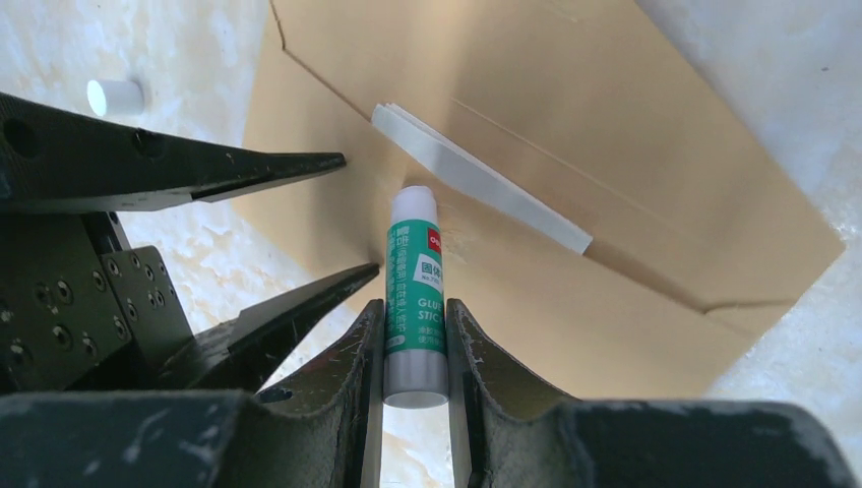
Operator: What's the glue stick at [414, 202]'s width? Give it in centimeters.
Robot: ~1.8 centimeters
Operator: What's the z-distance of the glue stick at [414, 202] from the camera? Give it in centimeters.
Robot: ~15.9 centimeters
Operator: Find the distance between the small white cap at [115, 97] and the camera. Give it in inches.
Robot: ~9.7 inches
